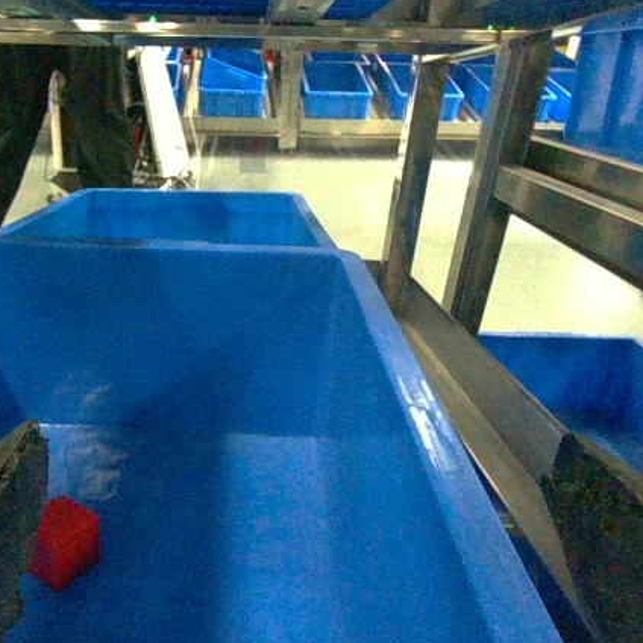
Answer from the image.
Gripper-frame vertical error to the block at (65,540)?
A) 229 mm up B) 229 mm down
B
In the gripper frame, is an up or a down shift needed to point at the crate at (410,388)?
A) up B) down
B
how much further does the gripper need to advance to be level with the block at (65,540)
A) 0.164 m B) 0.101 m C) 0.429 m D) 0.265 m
A
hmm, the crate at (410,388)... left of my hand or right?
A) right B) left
A
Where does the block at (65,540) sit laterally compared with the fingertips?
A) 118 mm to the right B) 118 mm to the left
B
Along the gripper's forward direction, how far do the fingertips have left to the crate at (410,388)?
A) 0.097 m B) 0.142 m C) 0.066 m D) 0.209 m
B
